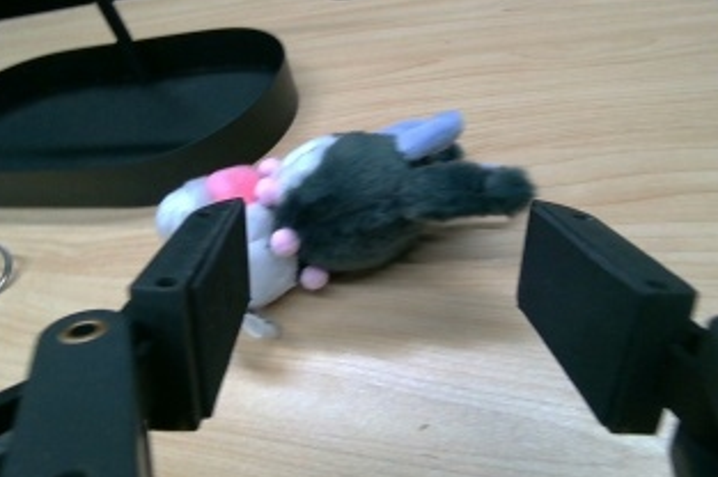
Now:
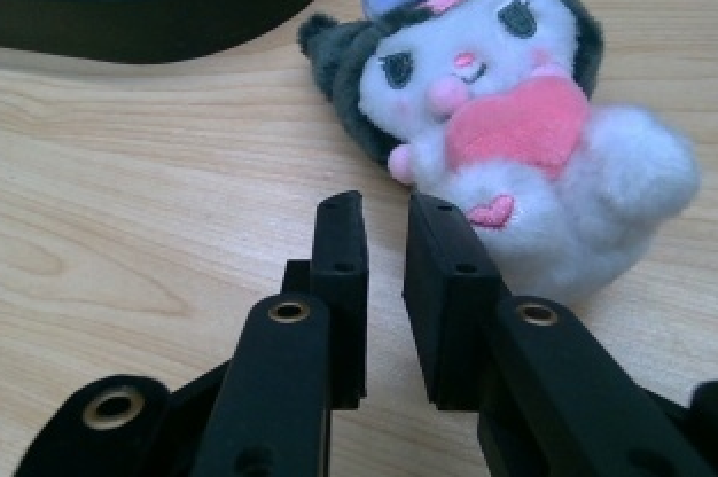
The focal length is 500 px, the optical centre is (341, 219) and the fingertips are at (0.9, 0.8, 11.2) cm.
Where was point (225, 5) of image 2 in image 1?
[211, 156]
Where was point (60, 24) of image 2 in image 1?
[86, 185]
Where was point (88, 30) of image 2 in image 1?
[108, 187]
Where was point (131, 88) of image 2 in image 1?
[142, 226]
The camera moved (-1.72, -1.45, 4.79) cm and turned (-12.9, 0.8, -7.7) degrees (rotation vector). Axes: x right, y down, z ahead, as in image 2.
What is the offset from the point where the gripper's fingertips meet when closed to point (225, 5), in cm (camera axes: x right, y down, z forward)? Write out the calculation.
In image 1: (211, 156)
Lens distortion: small
Corrected for the turn = (211, 156) rotated by (12.9, -0.8, 7.7) degrees = (214, 17)
Parallax in y = 17 − 5 = 12 px
Pixels from centre = 17 − 219 = -202 px
Depth = (focal length × move down − pixels from centre × move ahead) ÷ parallax = (500 × (-1.45) − (-202) × 4.79) ÷ 12 = (-725 − (-967.58)) ÷ 12 = 242.58 ÷ 12 = 20.2 cm
Right of the camera = (x − centre x) × depth ÷ focal length = (225 − 341) × 20.2 ÷ 500 = -4.7 cm
Down from the camera = (y − centre y) × depth ÷ focal length = (5 − 219) × 20.2 ÷ 500 = -8.6 cm
Offset = (right, down, depth) − fingertips = (-4.7, -8.6, 20.2) − (0.9, 0.8, 11.2) = (-5.6, -9.4, 9.0) cm
Between the fingers? no
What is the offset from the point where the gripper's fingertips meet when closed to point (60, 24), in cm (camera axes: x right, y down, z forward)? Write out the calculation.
In image 1: (86, 185)
Lens distortion: small
Corrected for the turn = (86, 185) rotated by (12.9, -0.8, 7.7) degrees = (79, 31)
Parallax in x = 79 − 60 = 19 px
Pixels from centre = 79 − 341 = -262 px
Depth = (focal length × move right − pixels from centre × move ahead) ÷ parallax = (500 × (-1.72) − (-262) × 4.79) ÷ 19 = (-860 − (-1254.98)) ÷ 19 = 394.98 ÷ 19 = 20.8 cm
Right of the camera ≈ -11.9 cm
Down from the camera ≈ -8.2 cm
Offset = (right, down, depth) − fingertips = (-11.9, -8.2, 20.8) − (0.9, 0.8, 11.2) = (-12.8, -9.0, 9.6) cm
Between the fingers? no
